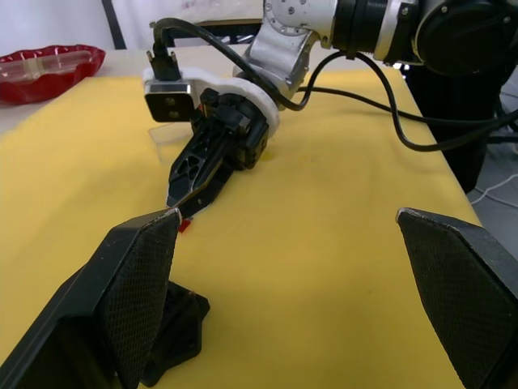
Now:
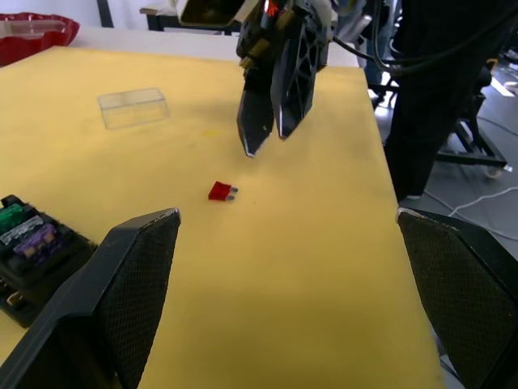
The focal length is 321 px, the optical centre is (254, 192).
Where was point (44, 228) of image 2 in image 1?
hidden
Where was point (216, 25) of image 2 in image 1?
moved
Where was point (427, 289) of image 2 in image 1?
on the gripper
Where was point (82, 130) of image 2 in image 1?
[140, 167]
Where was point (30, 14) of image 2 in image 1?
[56, 47]
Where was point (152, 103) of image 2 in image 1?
hidden
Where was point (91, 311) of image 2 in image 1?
on the gripper
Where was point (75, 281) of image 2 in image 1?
on the gripper
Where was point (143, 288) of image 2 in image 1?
on the gripper
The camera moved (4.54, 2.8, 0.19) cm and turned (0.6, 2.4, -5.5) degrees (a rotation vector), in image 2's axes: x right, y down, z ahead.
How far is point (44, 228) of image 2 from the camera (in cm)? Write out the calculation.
In image 1: hidden, so can't triangulate
Depth by eye ≈ 16.5 cm
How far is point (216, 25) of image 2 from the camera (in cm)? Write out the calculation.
In image 1: it moved, so can't triangulate
Depth by eye ≈ 23.1 cm
